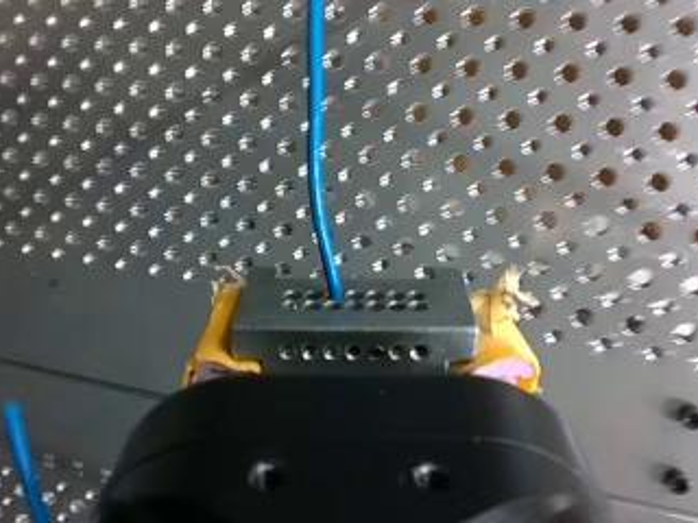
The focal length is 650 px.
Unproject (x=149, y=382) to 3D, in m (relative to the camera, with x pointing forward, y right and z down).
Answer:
(0.353, -0.108, 0.065)

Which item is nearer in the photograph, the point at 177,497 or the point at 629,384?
the point at 177,497

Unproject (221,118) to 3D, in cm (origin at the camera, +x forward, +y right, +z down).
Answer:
(31.4, -6.1, -6.8)

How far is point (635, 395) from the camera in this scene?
0.278 meters

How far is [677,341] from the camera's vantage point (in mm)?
270

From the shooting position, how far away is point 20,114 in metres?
0.348

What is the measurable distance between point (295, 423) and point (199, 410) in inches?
0.50

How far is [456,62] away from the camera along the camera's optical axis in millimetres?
277

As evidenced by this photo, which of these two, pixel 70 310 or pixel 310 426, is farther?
pixel 70 310

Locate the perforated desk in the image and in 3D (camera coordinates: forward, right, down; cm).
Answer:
(598,164), at (26.8, 10.2, -4.0)

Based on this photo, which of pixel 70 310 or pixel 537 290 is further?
pixel 70 310

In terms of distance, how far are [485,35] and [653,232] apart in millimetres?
106

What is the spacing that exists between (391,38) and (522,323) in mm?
137

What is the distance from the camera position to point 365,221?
11.87 inches

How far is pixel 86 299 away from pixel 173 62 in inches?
5.38

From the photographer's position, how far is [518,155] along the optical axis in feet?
0.906

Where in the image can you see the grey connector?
(350, 312)

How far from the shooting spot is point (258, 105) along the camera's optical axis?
1.008 ft

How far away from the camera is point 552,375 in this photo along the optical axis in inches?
11.31

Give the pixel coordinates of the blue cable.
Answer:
[315, 131]
